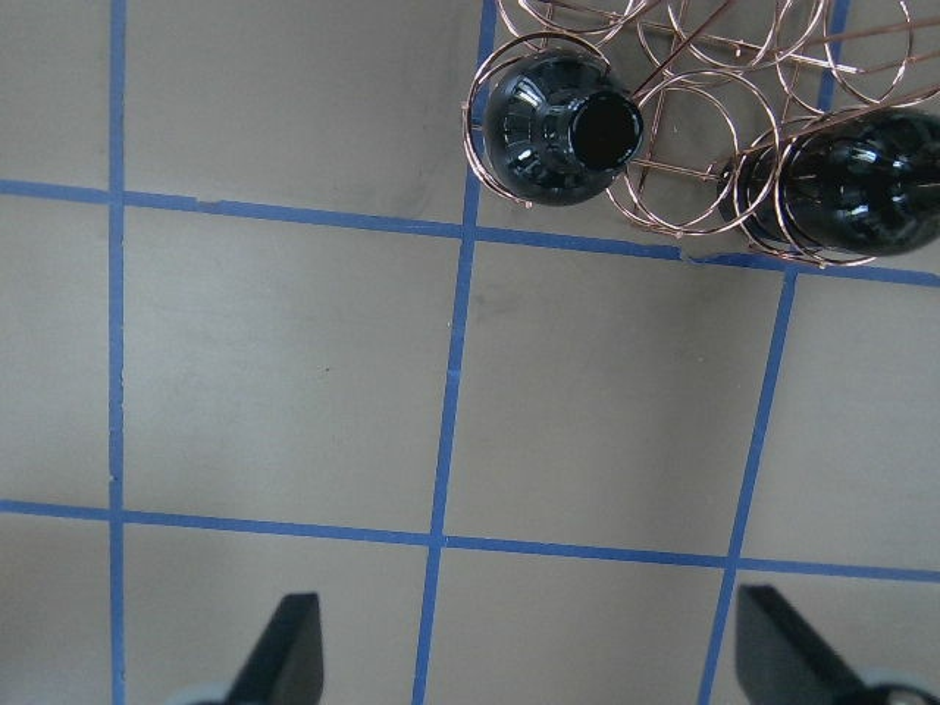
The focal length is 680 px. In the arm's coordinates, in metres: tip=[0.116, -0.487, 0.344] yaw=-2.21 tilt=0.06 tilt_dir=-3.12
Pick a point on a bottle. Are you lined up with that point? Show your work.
Bottle: pixel (563, 124)
Where the gripper would land: (473, 358)
Error right in the picture ≈ 0.025 m
Error up in the picture ≈ 0.122 m
Picture right, in the arm's axes = (cos(yaw), sin(yaw)) = (cos(-2.21), sin(-2.21)) = (-0.597, -0.803)
Picture up, in the arm's axes = (-sin(yaw), cos(yaw)) = (0.803, -0.597)
Move = error right × picture right + error up × picture up = 0.025 × (-0.597, -0.803) + 0.122 × (0.803, -0.597) = (0.083, -0.093) m
Target = tip + move = (0.116, -0.487) + (0.083, -0.093) = (0.199, -0.580) m
Distance to move = √(0.083² + (-0.093)²) = 0.125 m
Lined up (within 0.02 m)? 0.125 ≥ 0.02, so no
